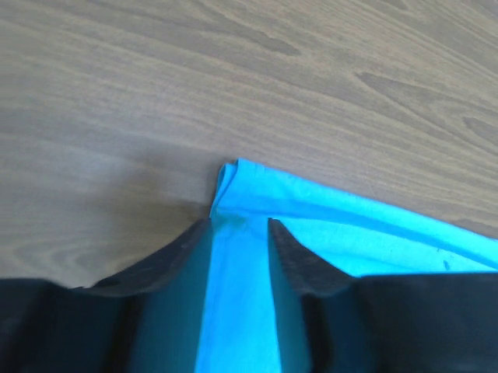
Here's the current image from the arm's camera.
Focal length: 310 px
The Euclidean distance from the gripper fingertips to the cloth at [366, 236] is 0.122 metres.
